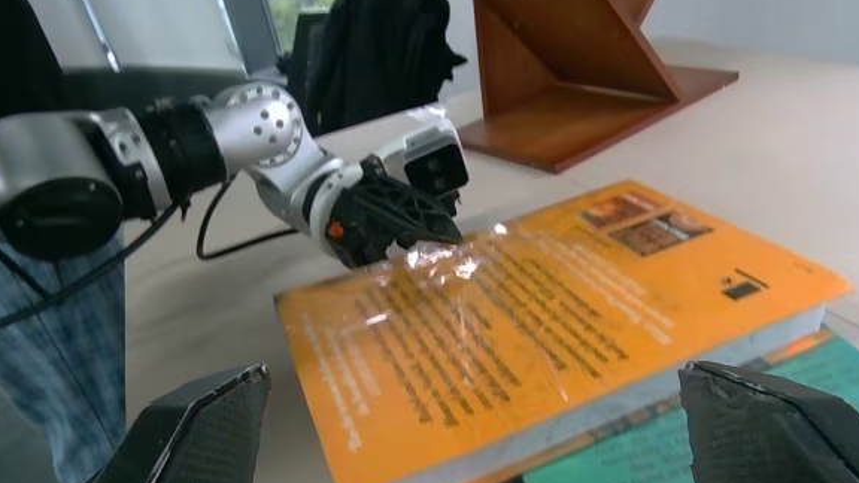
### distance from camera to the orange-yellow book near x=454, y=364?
Somewhere near 24.9 cm.

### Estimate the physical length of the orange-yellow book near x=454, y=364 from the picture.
Estimated 22.7 cm.

